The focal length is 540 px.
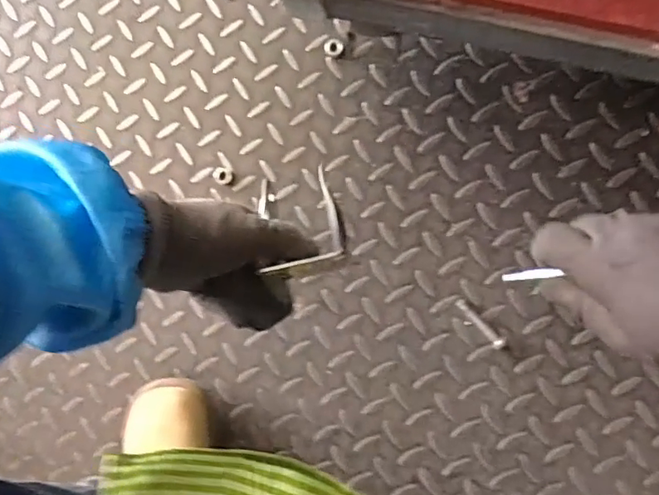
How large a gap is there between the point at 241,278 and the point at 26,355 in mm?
361

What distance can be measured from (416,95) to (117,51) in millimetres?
326

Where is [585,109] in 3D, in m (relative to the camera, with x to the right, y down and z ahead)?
(0.252, -0.136, 0.533)

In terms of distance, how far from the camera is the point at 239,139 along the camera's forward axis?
1.885 ft

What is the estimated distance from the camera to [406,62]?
1.809ft

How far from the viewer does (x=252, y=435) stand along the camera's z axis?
1.908ft

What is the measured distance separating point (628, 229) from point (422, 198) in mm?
267

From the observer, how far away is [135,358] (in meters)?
0.587

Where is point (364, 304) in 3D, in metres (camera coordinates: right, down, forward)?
(0.037, 0.059, 0.561)

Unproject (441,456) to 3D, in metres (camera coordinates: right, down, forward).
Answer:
(0.114, 0.213, 0.552)

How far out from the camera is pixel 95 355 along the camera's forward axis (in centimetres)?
60.2

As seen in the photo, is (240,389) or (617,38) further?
(240,389)

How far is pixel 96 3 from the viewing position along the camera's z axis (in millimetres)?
589

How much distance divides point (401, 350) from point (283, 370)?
0.413 feet

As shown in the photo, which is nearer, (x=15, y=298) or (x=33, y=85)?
(x=15, y=298)

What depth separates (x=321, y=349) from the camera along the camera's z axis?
56.8 cm

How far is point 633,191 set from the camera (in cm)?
52.9

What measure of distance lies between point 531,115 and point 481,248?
0.141 meters

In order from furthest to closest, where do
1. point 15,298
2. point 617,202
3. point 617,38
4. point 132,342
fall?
point 132,342
point 617,202
point 617,38
point 15,298

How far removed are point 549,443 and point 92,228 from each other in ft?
1.558

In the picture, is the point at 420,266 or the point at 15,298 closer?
the point at 15,298

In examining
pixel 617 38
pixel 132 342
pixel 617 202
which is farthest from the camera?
pixel 132 342

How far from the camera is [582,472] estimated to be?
53.4 centimetres
